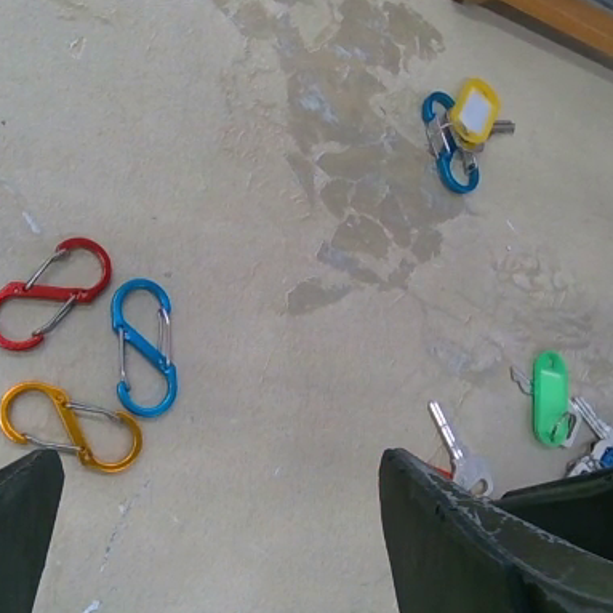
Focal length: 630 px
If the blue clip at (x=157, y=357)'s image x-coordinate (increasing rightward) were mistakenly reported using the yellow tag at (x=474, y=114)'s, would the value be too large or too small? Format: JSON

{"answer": "too large"}

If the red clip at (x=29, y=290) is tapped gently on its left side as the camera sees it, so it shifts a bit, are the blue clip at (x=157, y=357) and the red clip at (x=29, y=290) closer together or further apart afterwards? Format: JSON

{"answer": "closer together"}

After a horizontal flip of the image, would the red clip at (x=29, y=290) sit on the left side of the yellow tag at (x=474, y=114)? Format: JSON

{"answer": "no"}

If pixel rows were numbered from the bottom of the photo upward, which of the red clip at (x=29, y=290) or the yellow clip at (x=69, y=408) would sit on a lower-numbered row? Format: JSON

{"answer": "the yellow clip"}

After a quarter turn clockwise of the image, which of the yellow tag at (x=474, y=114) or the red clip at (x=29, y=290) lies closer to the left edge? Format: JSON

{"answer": "the red clip"}

